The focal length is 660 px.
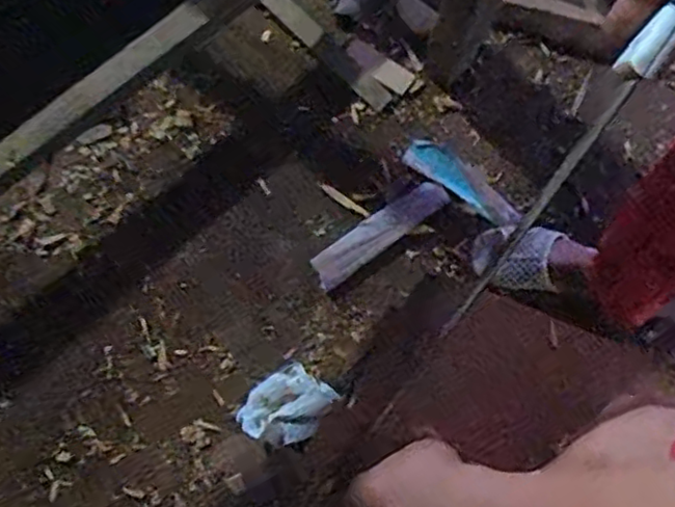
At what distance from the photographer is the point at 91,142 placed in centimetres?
99.2

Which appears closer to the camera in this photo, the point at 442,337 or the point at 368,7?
the point at 442,337

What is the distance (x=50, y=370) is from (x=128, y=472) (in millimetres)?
176

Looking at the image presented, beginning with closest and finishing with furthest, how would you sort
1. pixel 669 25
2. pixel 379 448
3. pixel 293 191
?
pixel 669 25, pixel 379 448, pixel 293 191

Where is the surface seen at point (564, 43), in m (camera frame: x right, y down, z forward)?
(0.375, -0.347, 1.092)

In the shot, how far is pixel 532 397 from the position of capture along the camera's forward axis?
2.951 ft

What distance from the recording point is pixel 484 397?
89.9cm

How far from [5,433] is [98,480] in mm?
140

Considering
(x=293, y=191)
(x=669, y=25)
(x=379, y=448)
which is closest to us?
(x=669, y=25)

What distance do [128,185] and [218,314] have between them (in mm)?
245

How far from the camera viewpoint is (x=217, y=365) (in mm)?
932

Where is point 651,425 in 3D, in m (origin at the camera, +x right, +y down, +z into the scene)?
(0.184, 0.101, 0.388)

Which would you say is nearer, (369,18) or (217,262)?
(217,262)

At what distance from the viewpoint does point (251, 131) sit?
1037 millimetres

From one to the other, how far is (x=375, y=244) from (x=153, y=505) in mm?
471

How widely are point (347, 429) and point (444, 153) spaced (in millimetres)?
445

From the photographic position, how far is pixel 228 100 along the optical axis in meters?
1.038

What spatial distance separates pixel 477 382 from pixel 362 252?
244mm

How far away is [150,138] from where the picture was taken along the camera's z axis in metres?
1.014

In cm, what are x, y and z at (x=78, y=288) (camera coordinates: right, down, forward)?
(-37.7, 5.1, 96.1)

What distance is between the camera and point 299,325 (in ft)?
3.108

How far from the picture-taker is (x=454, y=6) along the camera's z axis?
44.12 inches

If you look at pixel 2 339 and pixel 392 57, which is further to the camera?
pixel 392 57
